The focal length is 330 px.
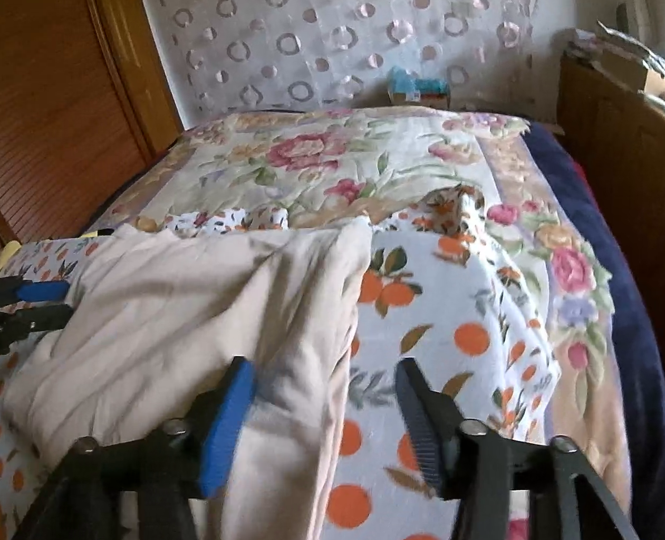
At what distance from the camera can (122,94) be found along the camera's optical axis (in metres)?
0.900

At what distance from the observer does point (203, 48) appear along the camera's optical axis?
5.063 feet

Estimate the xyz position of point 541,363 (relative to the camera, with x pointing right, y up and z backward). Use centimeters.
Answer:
(22.6, -9.7, -28.7)

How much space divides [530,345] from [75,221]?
1183mm

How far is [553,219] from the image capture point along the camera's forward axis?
24.34 inches

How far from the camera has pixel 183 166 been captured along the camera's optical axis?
1.017 m

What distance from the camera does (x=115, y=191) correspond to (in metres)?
0.968

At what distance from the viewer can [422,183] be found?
773 mm

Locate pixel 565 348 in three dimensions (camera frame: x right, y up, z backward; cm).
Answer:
(37.9, -12.2, -41.6)

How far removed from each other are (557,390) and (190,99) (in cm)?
234.5

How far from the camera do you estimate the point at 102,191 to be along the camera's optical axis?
35.76 inches

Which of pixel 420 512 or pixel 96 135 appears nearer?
pixel 420 512

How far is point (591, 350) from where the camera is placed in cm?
39.7

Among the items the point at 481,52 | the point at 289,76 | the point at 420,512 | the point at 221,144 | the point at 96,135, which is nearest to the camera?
the point at 420,512

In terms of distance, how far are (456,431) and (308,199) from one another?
75.6 cm

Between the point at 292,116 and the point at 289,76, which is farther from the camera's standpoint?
the point at 289,76

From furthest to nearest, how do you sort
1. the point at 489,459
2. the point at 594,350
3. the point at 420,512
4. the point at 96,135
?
1. the point at 96,135
2. the point at 594,350
3. the point at 420,512
4. the point at 489,459

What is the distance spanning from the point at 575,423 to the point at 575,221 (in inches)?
19.35

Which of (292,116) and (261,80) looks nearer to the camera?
(292,116)

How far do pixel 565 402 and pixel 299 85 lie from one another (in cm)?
192.1

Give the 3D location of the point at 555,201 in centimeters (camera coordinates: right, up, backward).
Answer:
(56.1, 17.9, -66.7)

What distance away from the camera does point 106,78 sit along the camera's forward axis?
0.808m

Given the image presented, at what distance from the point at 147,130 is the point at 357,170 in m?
0.883
